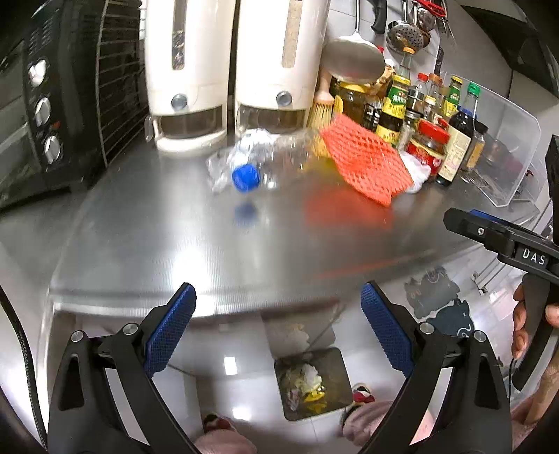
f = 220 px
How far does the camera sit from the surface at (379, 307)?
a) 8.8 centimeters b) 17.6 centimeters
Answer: a) 8.8 centimeters
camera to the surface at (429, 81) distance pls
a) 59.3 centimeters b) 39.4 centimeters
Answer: b) 39.4 centimeters
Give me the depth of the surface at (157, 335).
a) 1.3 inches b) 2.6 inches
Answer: b) 2.6 inches
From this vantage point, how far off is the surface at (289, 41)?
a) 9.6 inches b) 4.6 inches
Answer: a) 9.6 inches
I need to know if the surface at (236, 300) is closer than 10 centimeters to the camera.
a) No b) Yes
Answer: a) No
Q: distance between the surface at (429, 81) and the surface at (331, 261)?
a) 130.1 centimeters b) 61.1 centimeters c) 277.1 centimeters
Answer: b) 61.1 centimeters
